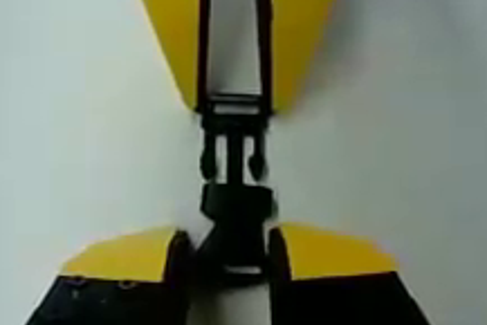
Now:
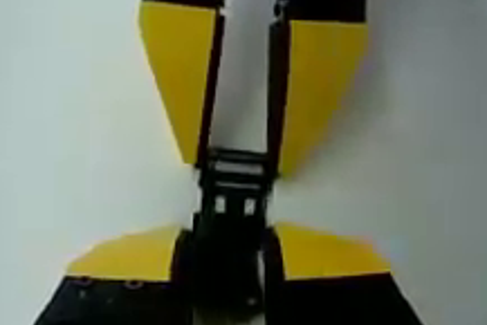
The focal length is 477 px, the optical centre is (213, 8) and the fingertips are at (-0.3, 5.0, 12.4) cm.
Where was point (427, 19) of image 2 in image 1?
out of view
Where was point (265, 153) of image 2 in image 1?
[260, 94]
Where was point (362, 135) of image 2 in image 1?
[348, 82]
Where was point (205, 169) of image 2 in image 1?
[205, 112]
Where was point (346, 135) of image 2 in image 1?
[333, 80]
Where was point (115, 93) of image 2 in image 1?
[112, 81]
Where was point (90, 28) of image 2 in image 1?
[87, 18]
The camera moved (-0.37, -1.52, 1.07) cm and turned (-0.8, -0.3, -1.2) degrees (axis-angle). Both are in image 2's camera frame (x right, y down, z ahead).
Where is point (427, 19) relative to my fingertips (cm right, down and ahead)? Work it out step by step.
Same point in image 1: out of view, so can't triangulate
Depth ≈ 18.6 cm
Right of the camera ≈ 9.0 cm
Down from the camera ≈ 0.4 cm
Offset = (right, down, depth) - fingertips = (9.0, 0.4, 18.6) - (-0.3, 5.0, 12.4) = (9.3, -4.6, 6.2) cm
Between the fingers? no
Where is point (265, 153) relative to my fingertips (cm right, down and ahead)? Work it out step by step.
Same point in image 1: (260, 94)
Lens distortion: small
Corrected for the turn = (260, 94) rotated by (0.8, 0.3, 1.2) degrees = (261, 88)
Parallax in y = 88 - 153 = -65 px
Pixels from centre = 88 - 8 = 80 px
Depth = (focal length · move down - pixels from centre · move ahead) / parallax = (477 · (-1.52) - 80 · 1.07) / (-65) = (-725.04 - 85.6) / (-65) = -810.64 / (-65) = 12.5 cm
Right of the camera = (x - centre x) · depth / focal length = (265 - 213) · 12.5 / 477 = 1.4 cm
Down from the camera = (y - centre y) · depth / focal length = (153 - 8) · 12.5 / 477 = 3.8 cm
Offset = (right, down, depth) - fingertips = (1.4, 3.8, 12.5) - (-0.3, 5.0, 12.4) = (1.7, -1.2, 0.1) cm
Between the fingers? maybe
